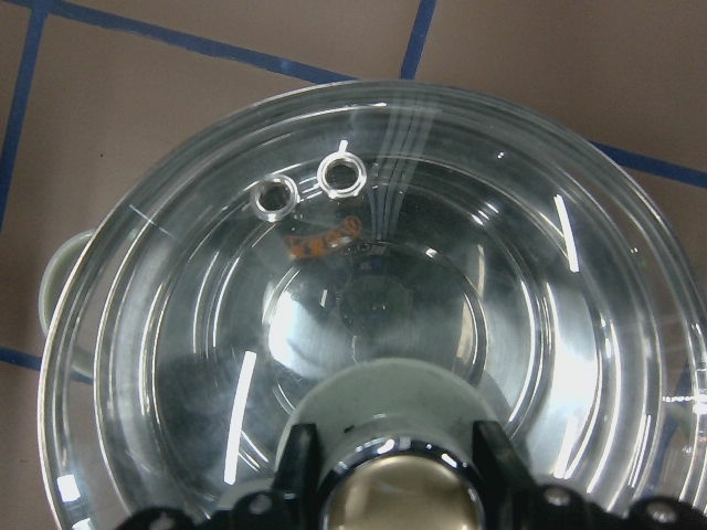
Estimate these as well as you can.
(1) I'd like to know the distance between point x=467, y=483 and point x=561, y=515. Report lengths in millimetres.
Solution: 30 mm.
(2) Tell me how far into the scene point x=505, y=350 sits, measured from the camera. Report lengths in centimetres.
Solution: 27.8 cm.
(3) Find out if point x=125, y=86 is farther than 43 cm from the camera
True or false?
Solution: False.
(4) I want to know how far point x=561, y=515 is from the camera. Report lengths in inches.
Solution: 4.1 in.
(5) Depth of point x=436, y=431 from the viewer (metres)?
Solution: 0.144 m.
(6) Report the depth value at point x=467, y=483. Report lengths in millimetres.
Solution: 130 mm.
